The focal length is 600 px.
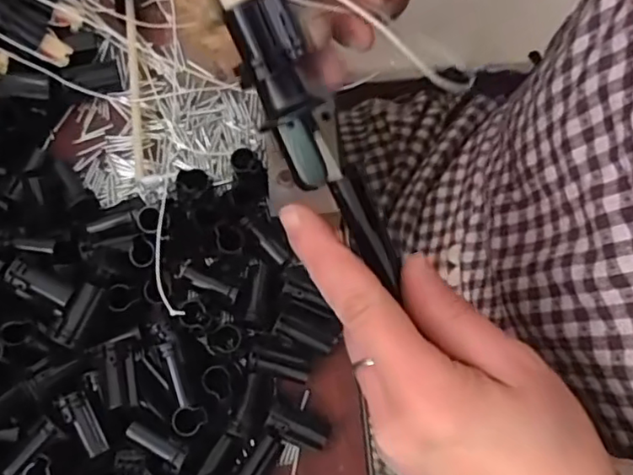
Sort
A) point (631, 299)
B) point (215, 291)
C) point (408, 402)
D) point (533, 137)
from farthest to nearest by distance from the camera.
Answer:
point (215, 291) > point (533, 137) > point (631, 299) > point (408, 402)

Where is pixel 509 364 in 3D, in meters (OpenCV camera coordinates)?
(0.065, 0.044, 0.213)

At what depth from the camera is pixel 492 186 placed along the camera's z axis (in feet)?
1.146

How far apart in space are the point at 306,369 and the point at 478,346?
0.441 ft

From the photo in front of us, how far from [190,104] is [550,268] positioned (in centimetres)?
23.1

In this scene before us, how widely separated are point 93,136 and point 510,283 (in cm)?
26.1

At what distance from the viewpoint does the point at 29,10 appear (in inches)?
13.91

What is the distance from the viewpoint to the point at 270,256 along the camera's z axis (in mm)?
342

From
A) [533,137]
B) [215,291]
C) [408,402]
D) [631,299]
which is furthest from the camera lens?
[215,291]

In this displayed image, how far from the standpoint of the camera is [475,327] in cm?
21.9

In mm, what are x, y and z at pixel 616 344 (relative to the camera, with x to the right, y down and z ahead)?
(116, 43, 251)

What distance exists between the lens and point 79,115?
1.227 feet

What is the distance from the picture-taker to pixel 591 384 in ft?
0.878

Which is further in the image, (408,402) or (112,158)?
(112,158)

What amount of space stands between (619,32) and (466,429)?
6.28 inches

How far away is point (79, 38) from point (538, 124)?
0.897 feet

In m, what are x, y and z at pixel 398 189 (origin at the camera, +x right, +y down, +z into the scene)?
(0.059, -0.035, 0.460)

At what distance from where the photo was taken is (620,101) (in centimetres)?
23.8

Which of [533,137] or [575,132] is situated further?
[533,137]

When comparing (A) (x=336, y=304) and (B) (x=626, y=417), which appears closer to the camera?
(A) (x=336, y=304)

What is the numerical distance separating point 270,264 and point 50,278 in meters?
0.121

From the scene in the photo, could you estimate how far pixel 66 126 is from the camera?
371 millimetres

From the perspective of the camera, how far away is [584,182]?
0.853ft
